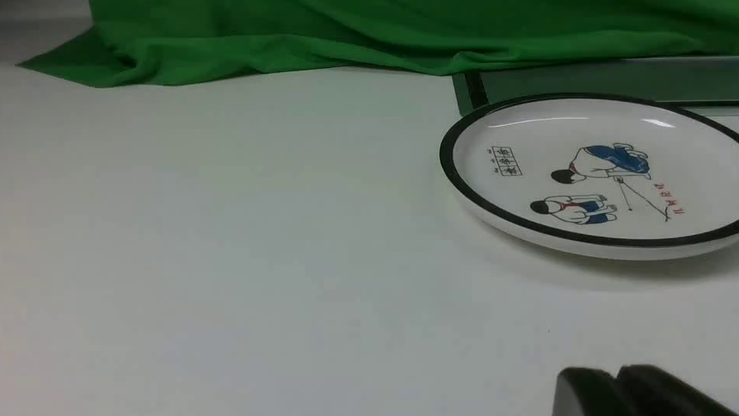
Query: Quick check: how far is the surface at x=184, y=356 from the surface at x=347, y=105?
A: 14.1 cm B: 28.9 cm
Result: B: 28.9 cm
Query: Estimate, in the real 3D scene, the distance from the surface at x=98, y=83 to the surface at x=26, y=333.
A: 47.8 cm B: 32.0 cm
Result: B: 32.0 cm
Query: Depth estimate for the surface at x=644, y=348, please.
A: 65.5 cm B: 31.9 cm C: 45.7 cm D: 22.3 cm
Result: B: 31.9 cm
